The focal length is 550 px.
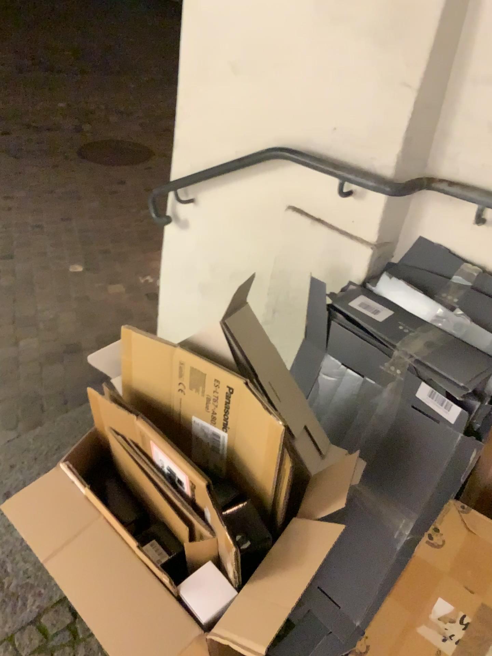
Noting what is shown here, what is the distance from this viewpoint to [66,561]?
0.91 m

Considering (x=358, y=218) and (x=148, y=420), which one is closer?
(x=148, y=420)

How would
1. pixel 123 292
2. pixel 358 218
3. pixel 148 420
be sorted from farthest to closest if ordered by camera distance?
1. pixel 123 292
2. pixel 358 218
3. pixel 148 420

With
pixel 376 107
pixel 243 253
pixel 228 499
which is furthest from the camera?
pixel 243 253

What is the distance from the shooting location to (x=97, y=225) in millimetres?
4012

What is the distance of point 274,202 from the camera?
1.66 meters

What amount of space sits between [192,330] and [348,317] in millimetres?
952

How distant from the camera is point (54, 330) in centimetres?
291

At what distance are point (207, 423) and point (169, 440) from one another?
0.13 metres

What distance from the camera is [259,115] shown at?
1619mm

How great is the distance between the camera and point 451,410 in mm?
1161

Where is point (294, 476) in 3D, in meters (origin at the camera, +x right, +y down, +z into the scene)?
(0.10, 0.31, 1.09)

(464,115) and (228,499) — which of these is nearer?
(228,499)

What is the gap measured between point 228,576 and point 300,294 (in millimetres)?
960

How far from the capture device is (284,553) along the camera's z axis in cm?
88

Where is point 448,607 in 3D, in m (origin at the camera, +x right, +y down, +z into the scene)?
(0.31, 0.44, 0.84)

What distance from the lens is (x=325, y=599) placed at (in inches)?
51.5

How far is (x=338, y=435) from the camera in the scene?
1.35m

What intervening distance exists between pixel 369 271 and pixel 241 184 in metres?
0.54

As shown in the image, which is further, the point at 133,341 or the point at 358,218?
the point at 358,218

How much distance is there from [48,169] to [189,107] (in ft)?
11.4

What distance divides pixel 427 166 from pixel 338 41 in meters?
0.39

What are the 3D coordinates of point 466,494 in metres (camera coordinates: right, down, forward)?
(0.42, 0.33, 1.04)
